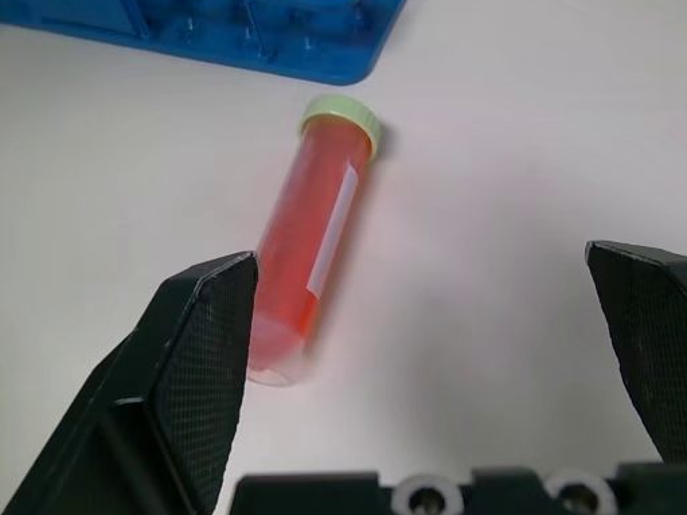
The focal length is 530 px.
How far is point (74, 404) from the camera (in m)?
0.060
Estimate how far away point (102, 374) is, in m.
0.063
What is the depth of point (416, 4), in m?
0.295
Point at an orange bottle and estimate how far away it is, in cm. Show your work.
Pixel: (339, 129)
Edge pixels: (258, 381), (349, 99)
Size in the image = sqrt((349 - 258)^2 + (381 - 99)^2) = 296 px
Physical size: about 11.8 cm
Distance from the camera = focal length * physical size / size in the image = 530 * 11.8 / 296 = 21.1 cm
